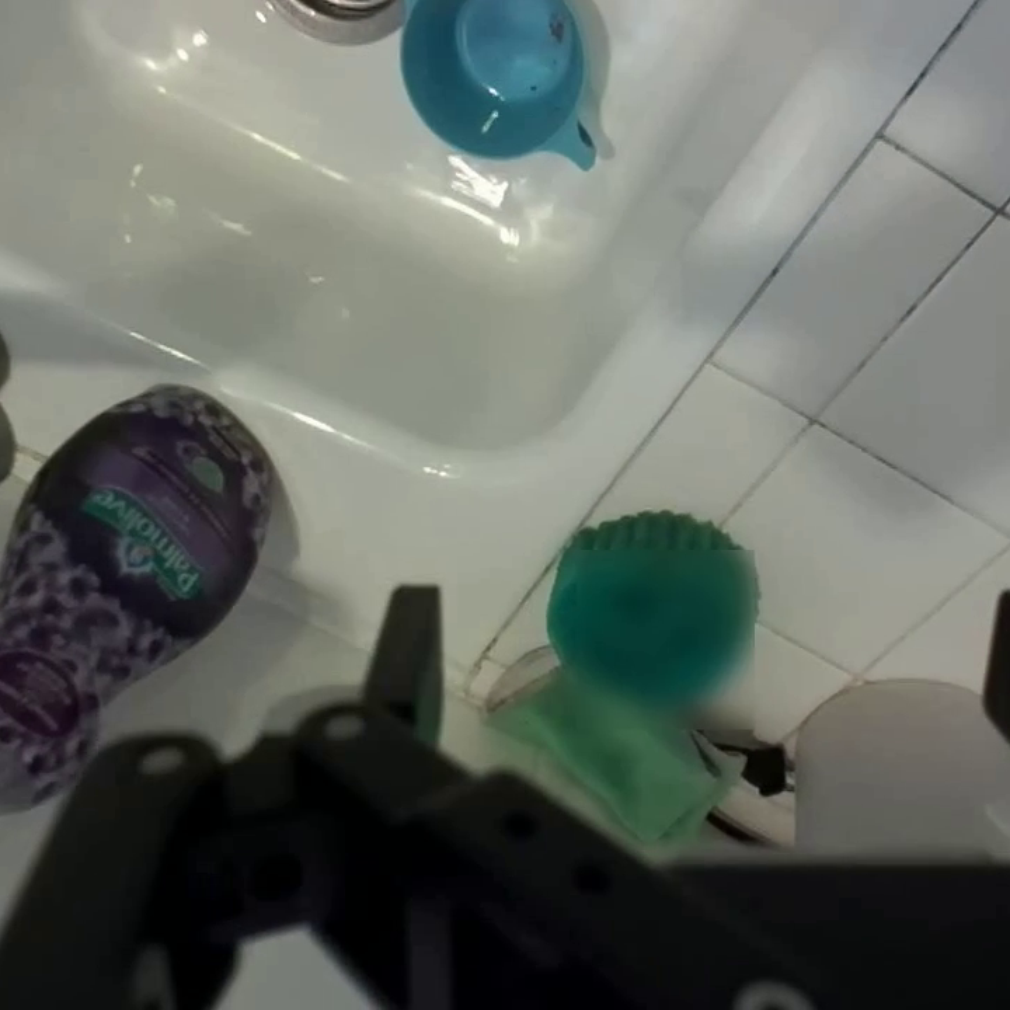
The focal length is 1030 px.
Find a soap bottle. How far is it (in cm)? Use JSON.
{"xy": [135, 542], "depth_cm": 43.2}
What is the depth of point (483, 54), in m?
0.56
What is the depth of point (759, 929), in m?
0.08
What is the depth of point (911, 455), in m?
0.45
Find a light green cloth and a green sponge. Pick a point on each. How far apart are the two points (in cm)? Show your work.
Light green cloth: at (620, 745), depth: about 54.9 cm
Green sponge: at (652, 594), depth: about 47.0 cm
Offset across the image: about 8.8 cm
Depth offset = 54.9 - 47.0 = 7.9 cm
Straight-line distance = sqrt(offset across the image^2 + depth offset^2) = sqrt(8.8^2 + 7.9^2) = 11.8 cm
